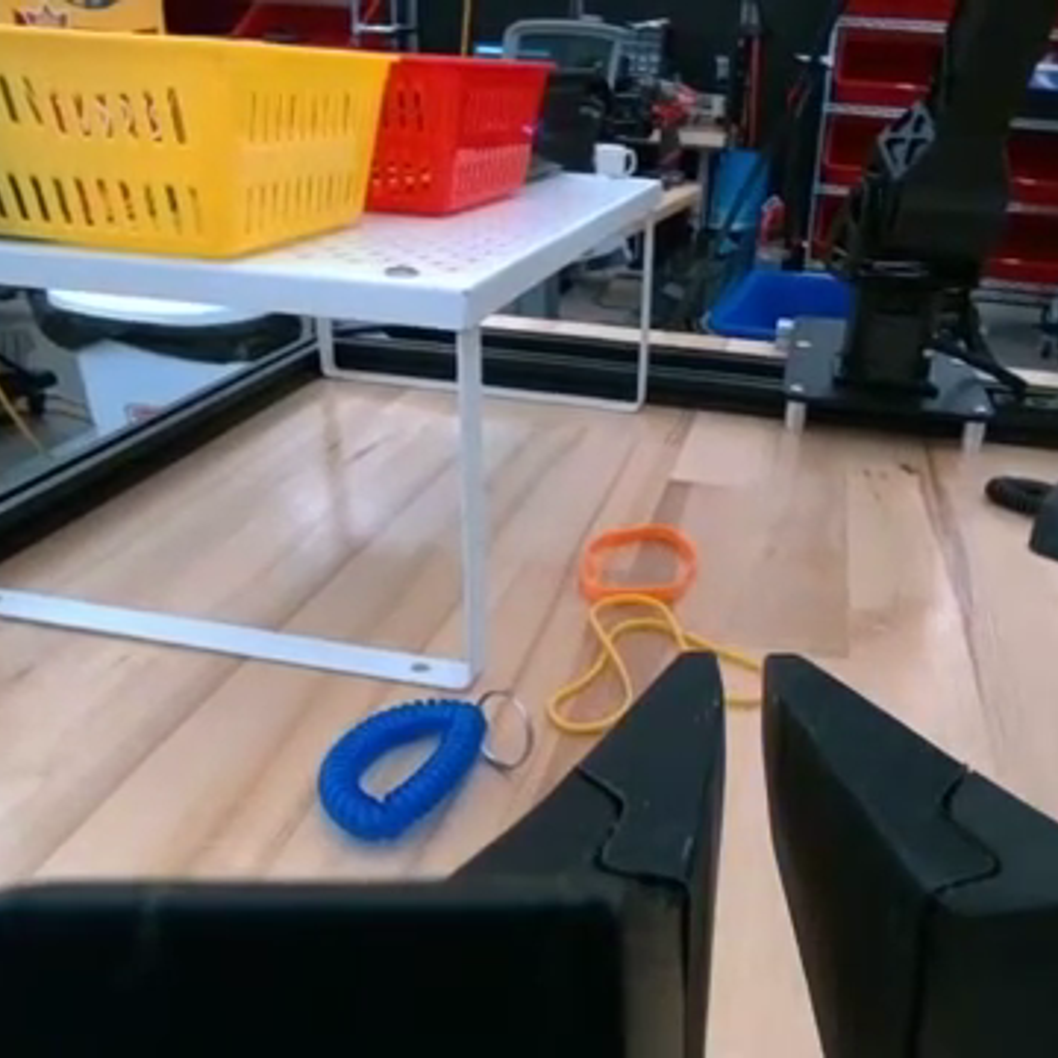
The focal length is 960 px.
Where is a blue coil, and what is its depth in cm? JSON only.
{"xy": [377, 818], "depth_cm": 25.6}
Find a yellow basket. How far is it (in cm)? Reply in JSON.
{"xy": [116, 142], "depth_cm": 25.2}
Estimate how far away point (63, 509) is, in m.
0.413
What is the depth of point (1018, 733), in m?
0.321
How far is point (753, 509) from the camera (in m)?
0.474
